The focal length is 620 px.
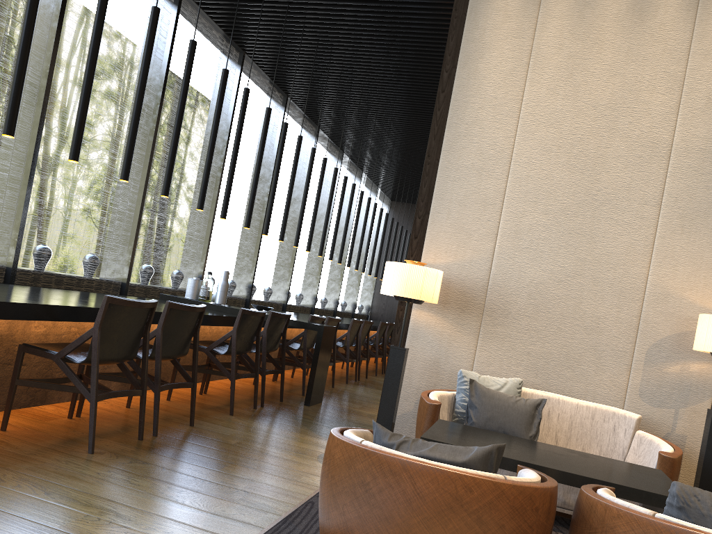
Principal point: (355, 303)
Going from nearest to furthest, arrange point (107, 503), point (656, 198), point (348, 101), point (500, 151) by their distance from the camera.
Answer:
point (107, 503), point (656, 198), point (500, 151), point (348, 101)

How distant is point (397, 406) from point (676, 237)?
204cm

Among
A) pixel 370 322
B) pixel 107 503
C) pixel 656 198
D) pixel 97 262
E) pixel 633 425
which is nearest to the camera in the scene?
pixel 107 503

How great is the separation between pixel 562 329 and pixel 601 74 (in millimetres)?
1672

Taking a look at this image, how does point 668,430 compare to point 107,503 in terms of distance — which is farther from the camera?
point 668,430

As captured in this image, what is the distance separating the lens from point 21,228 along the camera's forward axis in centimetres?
506

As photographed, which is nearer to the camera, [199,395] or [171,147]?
[171,147]

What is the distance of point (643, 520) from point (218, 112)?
4799 mm

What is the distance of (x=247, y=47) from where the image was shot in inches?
304

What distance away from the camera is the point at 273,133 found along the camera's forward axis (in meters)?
9.40

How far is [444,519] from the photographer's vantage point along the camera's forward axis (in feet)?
5.75

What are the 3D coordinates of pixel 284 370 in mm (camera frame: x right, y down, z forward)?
(-666, 625, 5697)

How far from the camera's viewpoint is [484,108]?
4187 mm

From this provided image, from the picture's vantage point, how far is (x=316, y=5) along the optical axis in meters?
6.29

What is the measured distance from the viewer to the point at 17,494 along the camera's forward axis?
2.51 meters

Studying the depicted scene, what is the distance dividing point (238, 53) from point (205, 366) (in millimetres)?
4689

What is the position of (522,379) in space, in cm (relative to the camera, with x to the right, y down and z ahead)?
(109, 50, 403)

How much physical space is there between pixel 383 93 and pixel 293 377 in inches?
162

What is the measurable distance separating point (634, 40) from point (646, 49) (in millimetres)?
96

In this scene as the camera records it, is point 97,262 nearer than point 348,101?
Yes

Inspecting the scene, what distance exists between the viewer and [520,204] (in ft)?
13.4

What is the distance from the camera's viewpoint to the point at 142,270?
699cm

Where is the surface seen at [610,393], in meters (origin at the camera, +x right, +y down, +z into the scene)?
(1.61, 0.57, 3.89)
